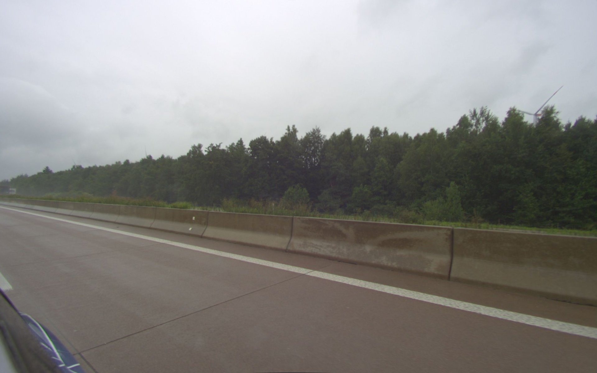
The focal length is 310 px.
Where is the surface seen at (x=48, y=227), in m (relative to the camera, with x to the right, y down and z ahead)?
(-10.42, 1.73, 13.20)

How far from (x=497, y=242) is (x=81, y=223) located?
17224mm

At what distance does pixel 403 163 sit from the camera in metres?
59.8

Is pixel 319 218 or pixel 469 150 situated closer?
pixel 319 218

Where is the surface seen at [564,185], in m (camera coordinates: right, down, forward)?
(34.27, 0.05, 39.27)

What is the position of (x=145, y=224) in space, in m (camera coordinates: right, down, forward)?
(-5.76, 1.49, 12.08)

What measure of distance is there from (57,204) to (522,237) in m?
25.8

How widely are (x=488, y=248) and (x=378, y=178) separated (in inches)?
2524

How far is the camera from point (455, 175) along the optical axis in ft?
160

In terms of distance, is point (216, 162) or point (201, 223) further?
point (216, 162)

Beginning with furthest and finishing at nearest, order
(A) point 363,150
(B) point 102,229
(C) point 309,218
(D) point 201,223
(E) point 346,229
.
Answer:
(A) point 363,150, (B) point 102,229, (D) point 201,223, (C) point 309,218, (E) point 346,229

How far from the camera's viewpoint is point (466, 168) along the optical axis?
47.2m

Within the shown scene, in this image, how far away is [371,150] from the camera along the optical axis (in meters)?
75.8

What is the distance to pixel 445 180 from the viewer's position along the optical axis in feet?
163

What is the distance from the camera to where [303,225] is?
7.12 metres

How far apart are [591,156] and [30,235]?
5543cm

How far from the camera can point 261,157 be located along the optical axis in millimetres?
74148

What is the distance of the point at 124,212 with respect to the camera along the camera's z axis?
543 inches

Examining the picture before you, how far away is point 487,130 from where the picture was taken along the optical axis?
52.0 meters

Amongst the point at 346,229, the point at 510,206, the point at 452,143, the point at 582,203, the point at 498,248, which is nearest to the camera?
the point at 498,248

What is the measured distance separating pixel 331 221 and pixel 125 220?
10.8 metres

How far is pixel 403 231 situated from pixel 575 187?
47.1m

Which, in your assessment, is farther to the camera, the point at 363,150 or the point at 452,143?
the point at 363,150
